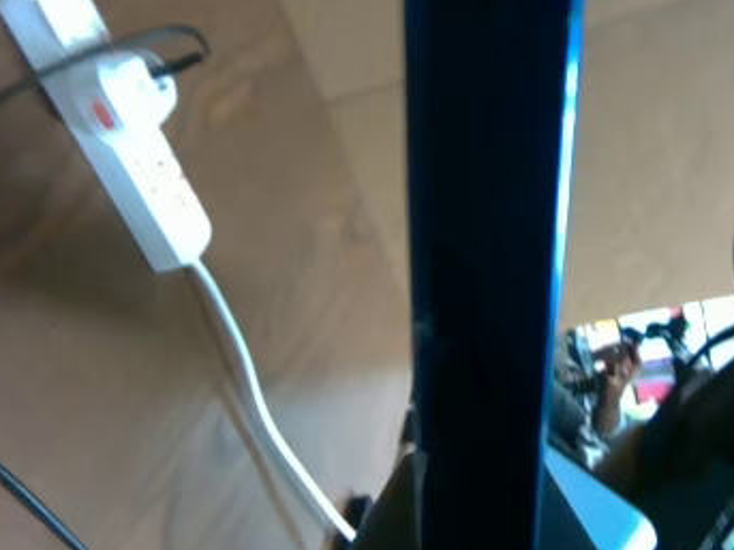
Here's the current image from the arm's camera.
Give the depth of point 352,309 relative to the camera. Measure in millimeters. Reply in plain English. Its depth is about 855 millimetres.
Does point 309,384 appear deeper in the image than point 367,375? No
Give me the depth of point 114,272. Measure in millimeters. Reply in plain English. That's 503 millimetres.
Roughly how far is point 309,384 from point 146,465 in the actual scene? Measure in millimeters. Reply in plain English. About 246 millimetres apart.
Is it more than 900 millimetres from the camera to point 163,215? No
